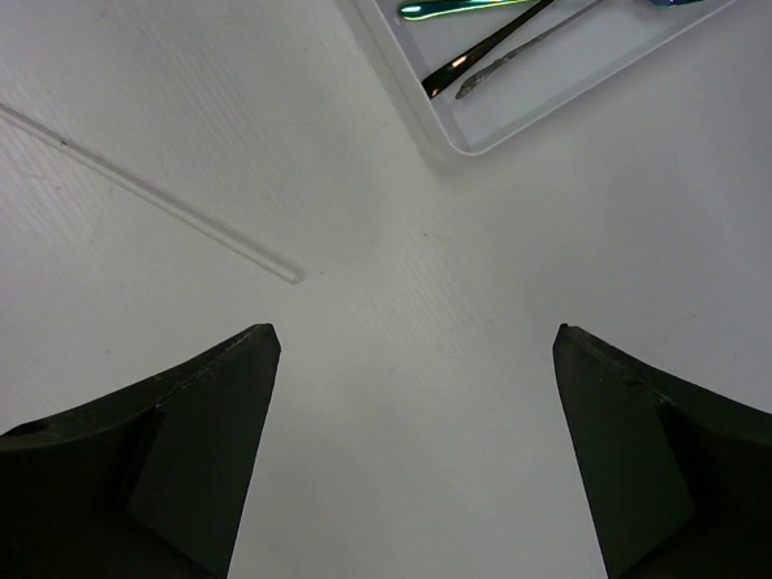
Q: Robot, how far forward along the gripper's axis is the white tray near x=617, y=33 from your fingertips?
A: 9.6 inches
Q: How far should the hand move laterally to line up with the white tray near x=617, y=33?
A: right 5.1 inches
